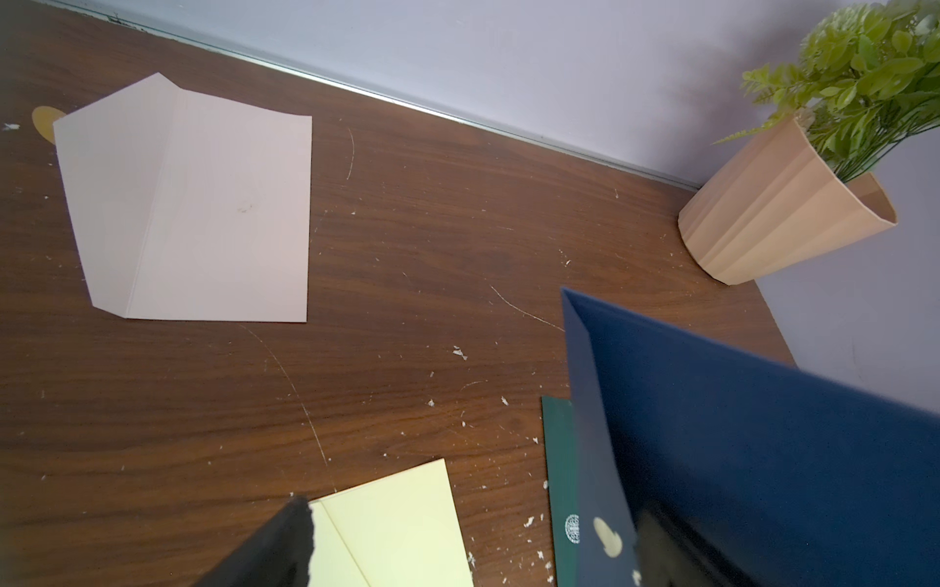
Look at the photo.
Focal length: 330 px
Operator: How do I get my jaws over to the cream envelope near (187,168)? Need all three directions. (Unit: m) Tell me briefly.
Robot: 0.240 meters to the left, 0.069 meters up and 0.242 meters forward, relative to the hand.
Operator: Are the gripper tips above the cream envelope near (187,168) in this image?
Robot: No.
